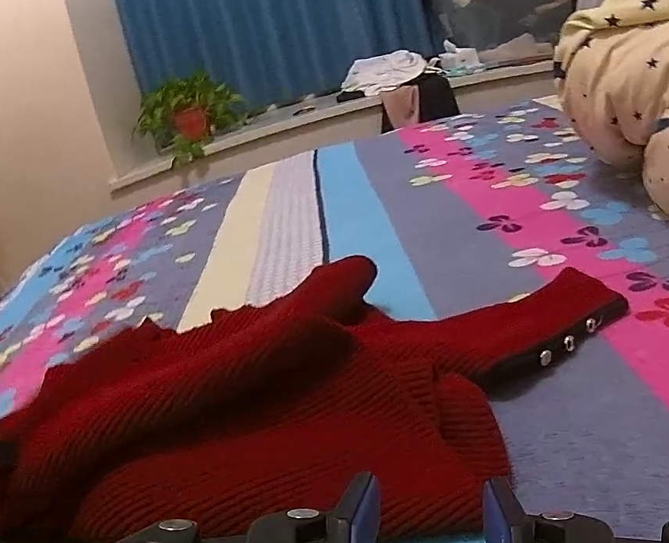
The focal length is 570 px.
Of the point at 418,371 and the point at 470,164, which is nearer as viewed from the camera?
the point at 418,371

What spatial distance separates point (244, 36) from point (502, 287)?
7.659ft

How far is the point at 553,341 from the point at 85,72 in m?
2.09

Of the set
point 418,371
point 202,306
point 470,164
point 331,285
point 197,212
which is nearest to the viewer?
point 418,371

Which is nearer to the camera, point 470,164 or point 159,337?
point 159,337

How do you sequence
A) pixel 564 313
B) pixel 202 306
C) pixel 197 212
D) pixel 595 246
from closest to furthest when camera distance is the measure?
pixel 564 313
pixel 595 246
pixel 202 306
pixel 197 212

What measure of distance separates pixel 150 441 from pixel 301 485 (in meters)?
0.12

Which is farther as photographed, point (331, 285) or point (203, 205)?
point (203, 205)

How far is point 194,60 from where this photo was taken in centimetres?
258.2

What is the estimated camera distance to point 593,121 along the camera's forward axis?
27.77 inches

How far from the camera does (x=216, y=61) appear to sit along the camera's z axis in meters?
2.59

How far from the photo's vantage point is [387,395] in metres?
0.37

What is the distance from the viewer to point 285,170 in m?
1.47

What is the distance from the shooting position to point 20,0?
5.999 ft

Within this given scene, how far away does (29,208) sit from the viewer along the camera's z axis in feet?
6.81

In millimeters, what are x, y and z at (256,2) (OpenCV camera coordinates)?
(-396, -1246, 2493)

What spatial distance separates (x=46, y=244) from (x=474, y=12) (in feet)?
6.09

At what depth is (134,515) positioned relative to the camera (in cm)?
33.6

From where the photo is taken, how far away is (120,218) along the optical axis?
61.36 inches

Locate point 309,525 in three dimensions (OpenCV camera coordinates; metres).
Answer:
(-0.005, 0.042, 0.090)

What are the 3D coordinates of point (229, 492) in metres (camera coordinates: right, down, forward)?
(-0.066, 0.130, 0.332)

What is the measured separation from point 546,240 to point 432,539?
0.47 m

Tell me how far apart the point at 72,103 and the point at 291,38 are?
1048mm
